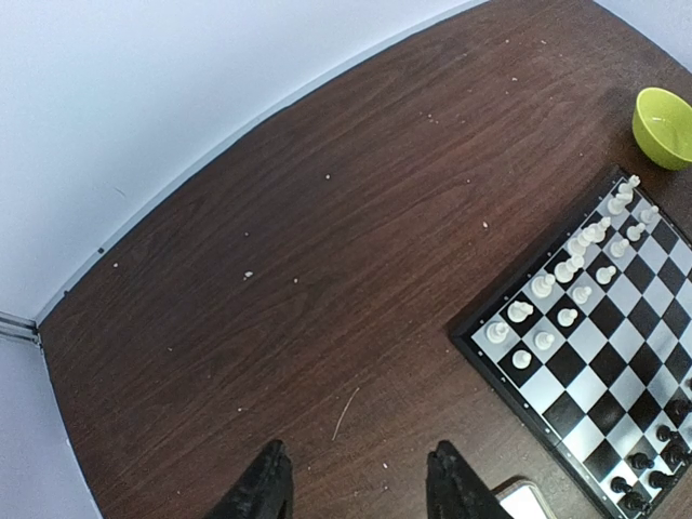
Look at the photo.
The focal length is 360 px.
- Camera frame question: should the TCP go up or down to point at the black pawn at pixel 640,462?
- Down.
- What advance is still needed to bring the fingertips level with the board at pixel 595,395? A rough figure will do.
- 136 mm.
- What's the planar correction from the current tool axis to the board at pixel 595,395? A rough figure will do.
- 213 mm right and 126 mm down.
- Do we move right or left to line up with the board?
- Right.
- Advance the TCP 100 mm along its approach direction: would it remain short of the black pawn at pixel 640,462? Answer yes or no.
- No.
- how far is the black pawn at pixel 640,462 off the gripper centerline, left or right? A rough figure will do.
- 259 mm right.
